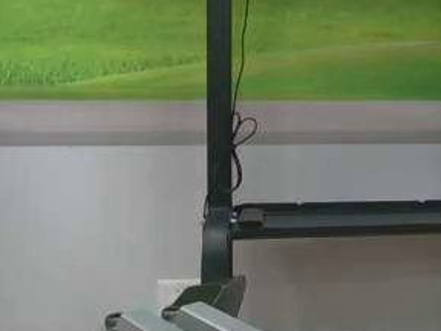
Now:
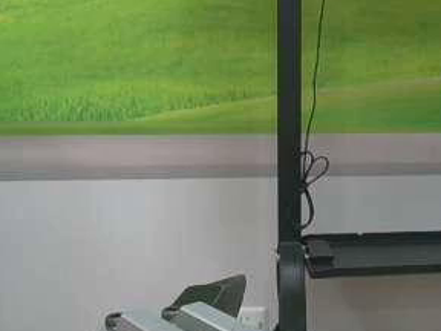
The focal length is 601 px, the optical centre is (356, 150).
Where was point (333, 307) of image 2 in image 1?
[272, 280]
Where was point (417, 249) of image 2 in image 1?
[349, 215]
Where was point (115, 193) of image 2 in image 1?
[45, 160]
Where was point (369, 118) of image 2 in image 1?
[310, 85]
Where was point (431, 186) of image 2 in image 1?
[374, 156]
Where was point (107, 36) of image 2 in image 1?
out of view
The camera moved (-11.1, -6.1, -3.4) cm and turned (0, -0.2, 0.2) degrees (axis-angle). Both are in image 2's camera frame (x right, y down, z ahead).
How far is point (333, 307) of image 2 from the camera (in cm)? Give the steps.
Match in image 1: (272, 280)
Lens distortion: small
With the camera's turn undone = (272, 280) rotated by (0, 0.2, -0.2) degrees = (275, 280)
Shift in x = 275 - 333 = -58 px
Pixels from centre = 275 - 356 = -81 px
Depth = (focal length * move right - pixels from centre * move ahead) / shift = (601 * (-11.1) - (-81) * (-3.4)) / (-58) = (-6671.1 - 275.4) / (-58) = -6946.5 / (-58) = 119.8 cm
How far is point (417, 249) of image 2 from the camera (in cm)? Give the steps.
Match in image 1: (349, 215)
Lens distortion: small
With the camera's turn undone = (349, 215) rotated by (0, 0.2, -0.2) degrees = (351, 215)
Shift in x = 351 - 417 = -66 px
Pixels from centre = 351 - 356 = -5 px
Depth = (focal length * move right - pixels from centre * move ahead) / shift = (601 * (-11.1) - (-5) * (-3.4)) / (-66) = (-6671.1 - 17) / (-66) = -6688.1 / (-66) = 101.3 cm
